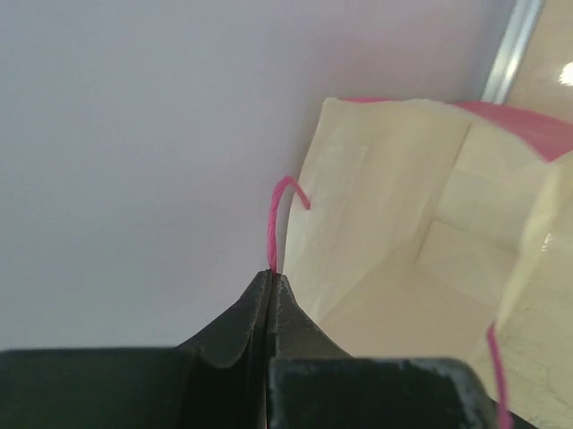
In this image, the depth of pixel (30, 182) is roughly 10.7 cm.
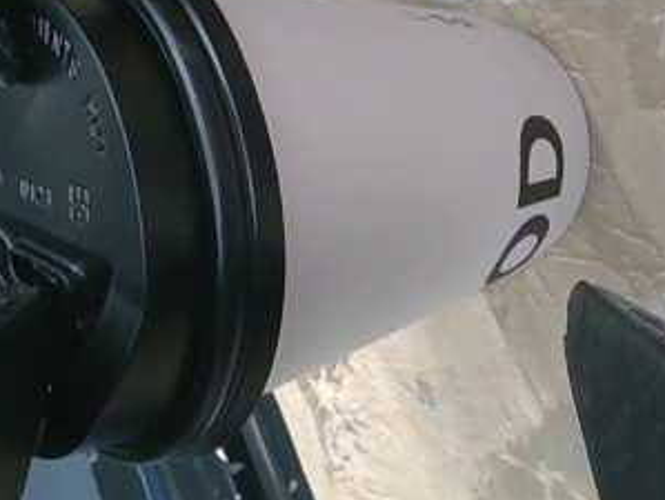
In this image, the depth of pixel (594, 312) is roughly 13.6 cm.
